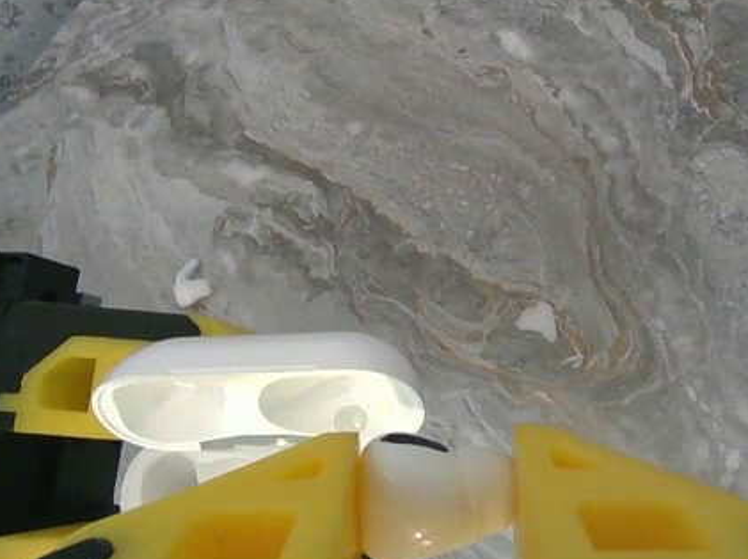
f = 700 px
depth of the lid at (210,393)
Tell me briefly.
Answer:
It's roughly 11.9 cm from the lens.
What's the overall length of the lid at (210,393)? Tell me briefly.
Answer:
Roughly 5.6 cm at its longest.
